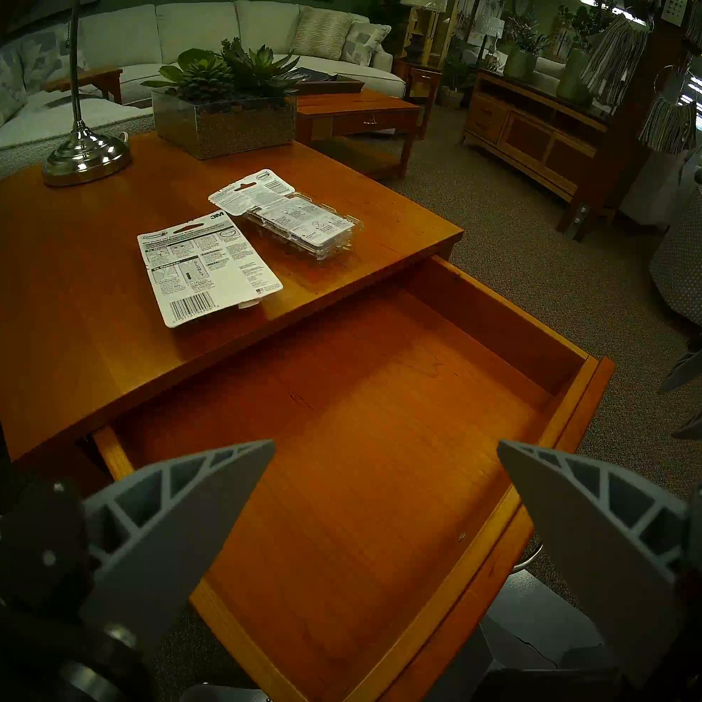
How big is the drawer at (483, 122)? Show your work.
Real span: about 32.4 cm
Opposite edges: (479, 136), (491, 100)
Apparent span = sqrt((491 - 479)^2 + (136 - 100)^2) = 38 px
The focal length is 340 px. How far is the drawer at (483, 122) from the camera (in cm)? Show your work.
Distance from the camera = focal length * real span / apparent span = 340 * 32.4 / 38 = 289.9 cm
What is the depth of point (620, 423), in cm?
114.0
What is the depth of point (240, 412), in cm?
35.0
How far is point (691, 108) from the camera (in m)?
1.292
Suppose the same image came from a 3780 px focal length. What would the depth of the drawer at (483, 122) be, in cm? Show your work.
Distance from the camera = focal length * real span / apparent span = 3780 * 32.4 / 38 = 3222.9 cm
